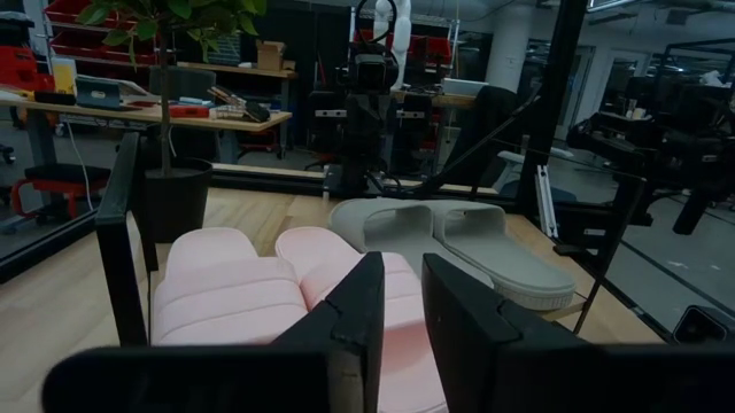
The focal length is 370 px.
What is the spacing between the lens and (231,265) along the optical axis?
0.841 feet

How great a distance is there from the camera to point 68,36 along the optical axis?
453.5cm

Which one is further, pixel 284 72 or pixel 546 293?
pixel 284 72

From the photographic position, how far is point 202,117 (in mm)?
2188

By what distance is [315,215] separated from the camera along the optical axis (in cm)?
68.5

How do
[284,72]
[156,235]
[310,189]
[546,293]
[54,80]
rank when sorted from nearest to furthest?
1. [546,293]
2. [156,235]
3. [310,189]
4. [54,80]
5. [284,72]

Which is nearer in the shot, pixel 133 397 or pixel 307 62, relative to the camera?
pixel 133 397

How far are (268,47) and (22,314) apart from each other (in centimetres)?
582.5

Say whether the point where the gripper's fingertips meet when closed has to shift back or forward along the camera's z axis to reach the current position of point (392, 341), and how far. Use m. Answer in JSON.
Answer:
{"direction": "forward", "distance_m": 0.126}

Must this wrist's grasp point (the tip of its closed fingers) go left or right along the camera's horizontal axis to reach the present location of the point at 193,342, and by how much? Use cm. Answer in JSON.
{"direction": "left", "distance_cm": 10.5}

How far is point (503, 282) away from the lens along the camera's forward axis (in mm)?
358

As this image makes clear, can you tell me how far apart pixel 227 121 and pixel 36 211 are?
5.291ft

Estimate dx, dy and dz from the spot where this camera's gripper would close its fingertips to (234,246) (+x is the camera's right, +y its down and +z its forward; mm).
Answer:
(-135, 15, 234)

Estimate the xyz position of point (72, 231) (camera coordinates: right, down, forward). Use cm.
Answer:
(-40.7, 2.9, 50.4)

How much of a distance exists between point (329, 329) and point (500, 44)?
5.341 m

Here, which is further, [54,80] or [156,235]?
[54,80]

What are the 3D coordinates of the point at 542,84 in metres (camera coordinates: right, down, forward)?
(0.332, -0.242, 0.711)

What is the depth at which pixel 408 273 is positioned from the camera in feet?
0.938

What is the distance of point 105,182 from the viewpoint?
105.56 inches

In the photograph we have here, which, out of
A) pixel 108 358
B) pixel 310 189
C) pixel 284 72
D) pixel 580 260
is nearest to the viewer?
pixel 108 358

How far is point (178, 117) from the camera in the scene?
7.045ft

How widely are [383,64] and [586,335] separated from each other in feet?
1.485

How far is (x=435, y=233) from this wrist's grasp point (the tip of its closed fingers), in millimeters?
335

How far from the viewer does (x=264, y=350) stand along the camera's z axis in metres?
0.035

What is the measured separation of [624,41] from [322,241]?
228.18 inches

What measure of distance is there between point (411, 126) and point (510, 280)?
332 millimetres

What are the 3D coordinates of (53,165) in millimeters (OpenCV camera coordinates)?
(-2251, -313, 2611)
